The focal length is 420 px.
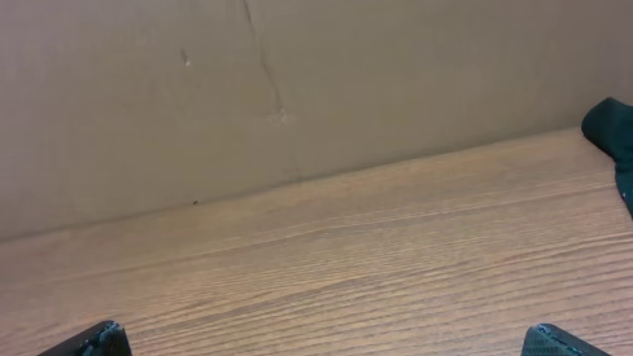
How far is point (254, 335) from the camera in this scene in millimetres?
372

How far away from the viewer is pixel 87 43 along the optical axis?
569mm

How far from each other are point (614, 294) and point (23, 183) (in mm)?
808

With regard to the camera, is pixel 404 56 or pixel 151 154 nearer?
pixel 404 56

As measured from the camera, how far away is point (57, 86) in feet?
1.978

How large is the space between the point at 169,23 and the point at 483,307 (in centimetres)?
49.4

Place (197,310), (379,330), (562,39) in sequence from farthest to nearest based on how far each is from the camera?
(562,39)
(197,310)
(379,330)

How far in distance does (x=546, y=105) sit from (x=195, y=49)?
483mm

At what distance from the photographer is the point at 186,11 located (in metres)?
0.541

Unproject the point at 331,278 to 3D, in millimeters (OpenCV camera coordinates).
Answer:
(15, 101, 417)

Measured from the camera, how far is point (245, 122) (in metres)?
0.614

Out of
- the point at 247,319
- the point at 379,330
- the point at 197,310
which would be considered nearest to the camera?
the point at 379,330

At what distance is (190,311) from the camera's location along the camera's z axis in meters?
0.429

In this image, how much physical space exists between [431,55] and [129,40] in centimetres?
39.9

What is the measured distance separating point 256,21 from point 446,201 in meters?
0.327

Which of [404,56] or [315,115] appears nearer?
[404,56]

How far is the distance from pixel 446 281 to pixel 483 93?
0.312 metres

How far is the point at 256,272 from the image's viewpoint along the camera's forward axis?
1.515ft

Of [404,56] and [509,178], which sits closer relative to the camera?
[509,178]

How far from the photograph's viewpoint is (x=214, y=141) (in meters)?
0.633

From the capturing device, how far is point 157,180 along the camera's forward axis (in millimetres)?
674

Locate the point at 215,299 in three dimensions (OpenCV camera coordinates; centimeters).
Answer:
(-10.5, 12.7, 43.6)

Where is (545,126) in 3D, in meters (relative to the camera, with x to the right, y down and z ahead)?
(0.324, -0.073, 0.590)
